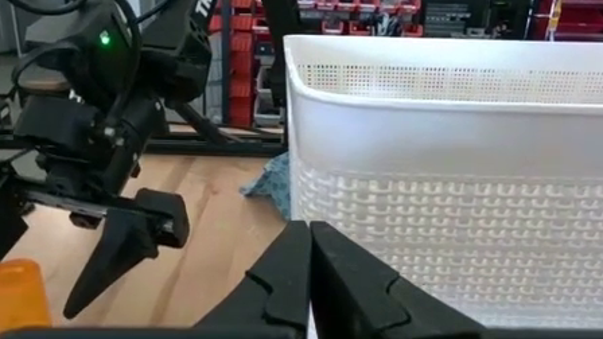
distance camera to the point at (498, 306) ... 16.4 centimeters
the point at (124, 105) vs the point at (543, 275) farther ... The point at (124, 105)
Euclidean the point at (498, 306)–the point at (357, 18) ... 224.7 centimeters
